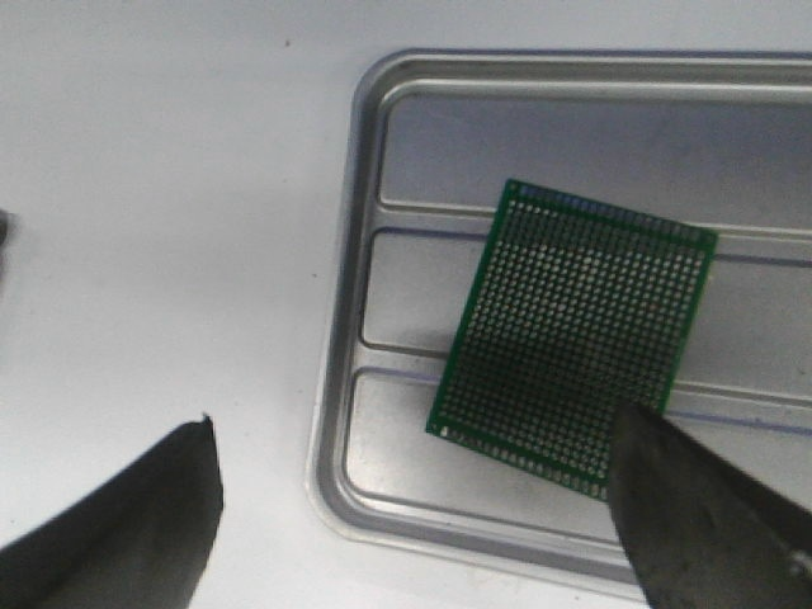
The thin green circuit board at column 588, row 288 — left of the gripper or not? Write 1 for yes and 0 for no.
0
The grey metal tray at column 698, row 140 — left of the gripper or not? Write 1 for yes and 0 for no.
0
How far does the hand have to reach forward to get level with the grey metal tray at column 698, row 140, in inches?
Something like 3.4 inches.
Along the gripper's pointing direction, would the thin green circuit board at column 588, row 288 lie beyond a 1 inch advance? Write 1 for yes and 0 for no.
1
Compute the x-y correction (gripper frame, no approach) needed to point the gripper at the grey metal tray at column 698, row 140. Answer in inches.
It's 3.2 inches right and 1.9 inches up.
